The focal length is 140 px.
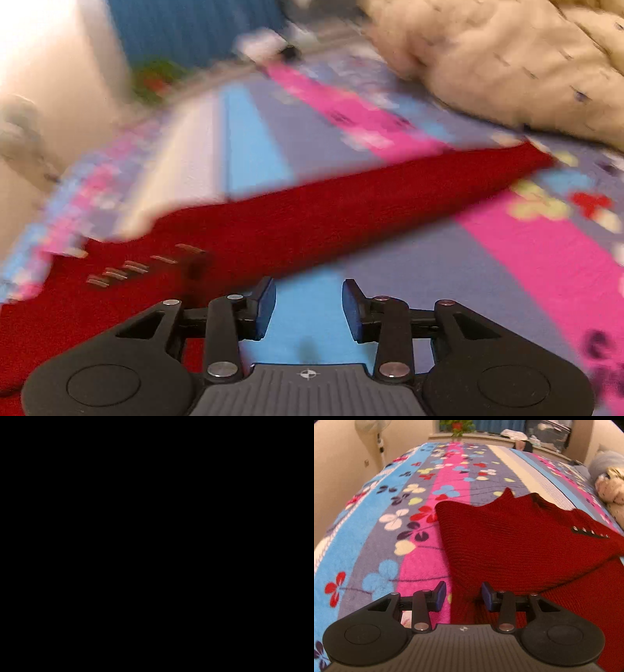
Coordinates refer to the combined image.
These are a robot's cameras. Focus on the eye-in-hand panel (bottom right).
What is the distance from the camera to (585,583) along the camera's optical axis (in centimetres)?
18.6

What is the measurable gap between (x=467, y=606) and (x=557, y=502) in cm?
46.5

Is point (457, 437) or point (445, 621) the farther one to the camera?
point (457, 437)

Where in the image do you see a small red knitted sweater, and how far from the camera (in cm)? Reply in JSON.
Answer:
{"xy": [507, 540], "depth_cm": 22.7}

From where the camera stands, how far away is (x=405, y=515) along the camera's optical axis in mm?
297

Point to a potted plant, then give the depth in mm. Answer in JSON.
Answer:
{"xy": [457, 427], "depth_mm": 1337}

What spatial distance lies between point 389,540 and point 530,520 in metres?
0.280

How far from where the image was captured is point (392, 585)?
187 millimetres

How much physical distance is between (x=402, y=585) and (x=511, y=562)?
15.8 cm

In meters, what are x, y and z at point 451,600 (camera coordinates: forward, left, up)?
(0.175, 0.017, -0.065)

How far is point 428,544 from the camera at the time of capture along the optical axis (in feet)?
0.799

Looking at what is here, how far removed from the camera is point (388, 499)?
341 mm

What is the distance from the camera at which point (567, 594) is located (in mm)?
175

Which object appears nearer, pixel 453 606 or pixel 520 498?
pixel 453 606

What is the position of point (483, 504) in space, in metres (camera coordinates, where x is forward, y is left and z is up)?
(0.339, -0.045, 0.110)

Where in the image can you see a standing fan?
(371, 431)

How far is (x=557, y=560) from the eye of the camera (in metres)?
0.206

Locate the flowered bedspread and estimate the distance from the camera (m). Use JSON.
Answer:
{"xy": [391, 516], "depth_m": 0.291}

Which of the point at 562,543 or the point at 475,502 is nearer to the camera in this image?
the point at 562,543

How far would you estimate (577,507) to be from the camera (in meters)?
0.410

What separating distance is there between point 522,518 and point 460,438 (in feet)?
5.426
